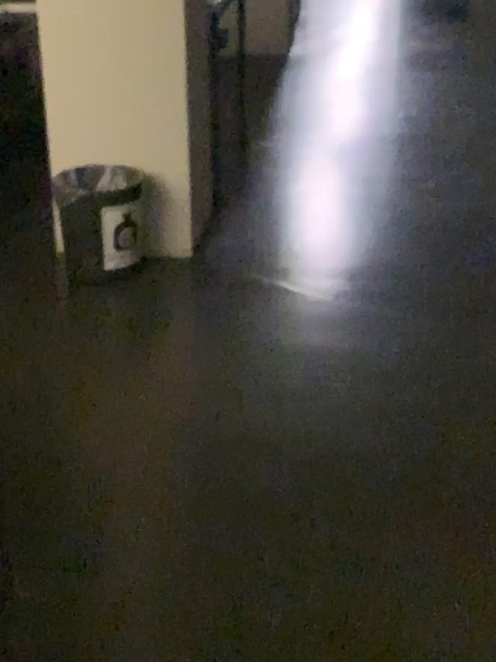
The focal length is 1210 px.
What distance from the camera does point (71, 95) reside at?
3861 millimetres

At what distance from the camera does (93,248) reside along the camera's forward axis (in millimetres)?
3839

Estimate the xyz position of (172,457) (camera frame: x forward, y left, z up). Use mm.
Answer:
(2832, 177, -297)

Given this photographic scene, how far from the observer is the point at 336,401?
3073 mm

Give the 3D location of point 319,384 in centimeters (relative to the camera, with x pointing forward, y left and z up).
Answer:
(316, -18, -14)

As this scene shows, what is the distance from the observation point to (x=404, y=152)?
502 centimetres

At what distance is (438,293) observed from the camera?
368 cm

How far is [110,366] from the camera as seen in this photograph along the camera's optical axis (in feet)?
10.7

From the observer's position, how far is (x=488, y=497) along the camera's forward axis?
2.67 m

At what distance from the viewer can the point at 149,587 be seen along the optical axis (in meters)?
2.37

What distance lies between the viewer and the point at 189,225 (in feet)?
13.1
